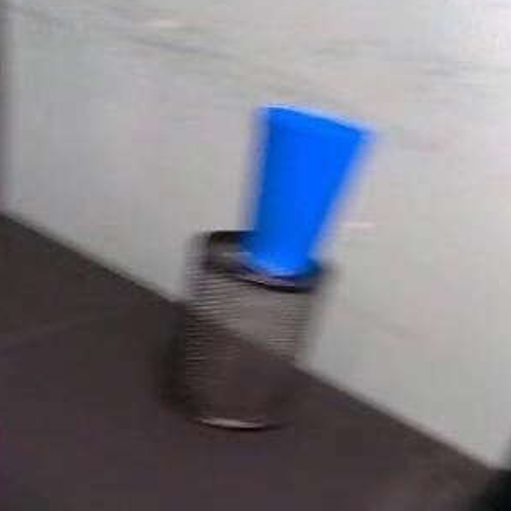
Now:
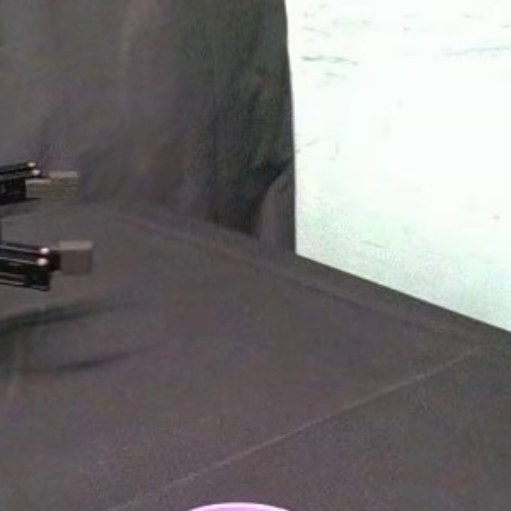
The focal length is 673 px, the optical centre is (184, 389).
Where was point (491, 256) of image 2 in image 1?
[162, 227]
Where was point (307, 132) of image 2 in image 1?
[10, 81]
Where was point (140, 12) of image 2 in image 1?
out of view
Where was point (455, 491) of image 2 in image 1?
[90, 410]
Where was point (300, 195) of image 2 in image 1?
[0, 142]
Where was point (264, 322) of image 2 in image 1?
out of view
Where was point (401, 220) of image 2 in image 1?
[91, 183]
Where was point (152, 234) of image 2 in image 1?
out of view
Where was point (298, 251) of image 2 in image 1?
out of view
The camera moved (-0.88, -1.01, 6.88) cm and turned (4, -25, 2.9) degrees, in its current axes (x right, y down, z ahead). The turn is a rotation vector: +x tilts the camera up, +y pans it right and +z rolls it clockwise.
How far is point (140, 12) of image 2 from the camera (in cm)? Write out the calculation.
In image 1: out of view, so can't triangulate
Depth by eye ≈ 79.9 cm
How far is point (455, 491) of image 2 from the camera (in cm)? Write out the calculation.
In image 1: (90, 410)
Lens distortion: small
Corrected for the turn = (90, 410) rotated by (-4, 25, -2.9) degrees = (393, 457)
Parallax in x = 393 - 455 = -62 px
Pixels from centre = 393 - 184 = 209 px
Depth = (focal length * move right - pixels from centre * move ahead) / parallax = (673 * (-0.88) - 209 * 6.88) / (-62) = (-592.24 - 1437.92) / (-62) = -2030.16 / (-62) = 32.7 cm
